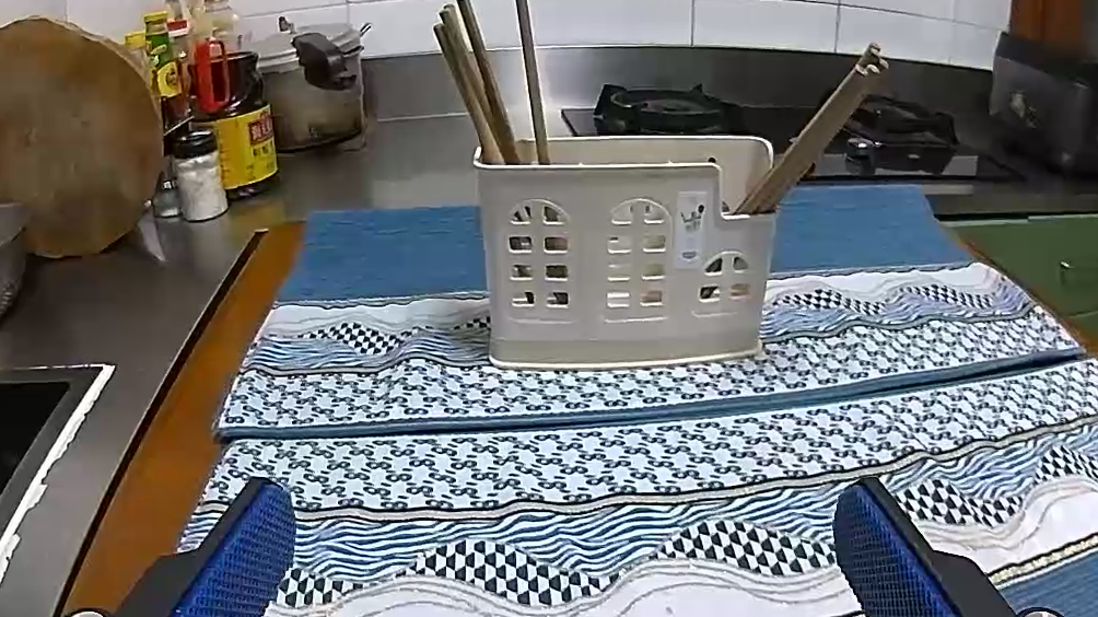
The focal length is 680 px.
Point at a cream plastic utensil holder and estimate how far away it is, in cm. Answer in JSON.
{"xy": [614, 251], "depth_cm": 41.9}
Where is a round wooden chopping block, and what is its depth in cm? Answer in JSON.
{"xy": [43, 117], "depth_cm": 59.5}
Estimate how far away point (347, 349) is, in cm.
47.4
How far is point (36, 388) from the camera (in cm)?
44.2
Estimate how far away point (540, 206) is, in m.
0.403
